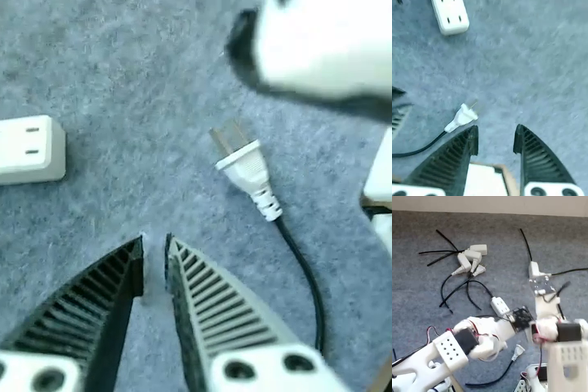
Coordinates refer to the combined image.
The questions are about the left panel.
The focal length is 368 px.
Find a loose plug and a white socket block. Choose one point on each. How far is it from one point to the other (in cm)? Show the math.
Loose plug: pixel (240, 159), depth ≈ 17.4 cm
White socket block: pixel (12, 150), depth ≈ 17.9 cm
Difference across the image ≈ 10.9 cm
Depth difference = 17.9 - 17.4 = 0.5 cm
Straight-line distance = √(difference across the image² + depth difference²) = √(10.9² + 0.5²) = 10.9 cm
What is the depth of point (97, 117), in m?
0.20
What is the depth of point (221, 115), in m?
0.19
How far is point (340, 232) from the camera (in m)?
0.18
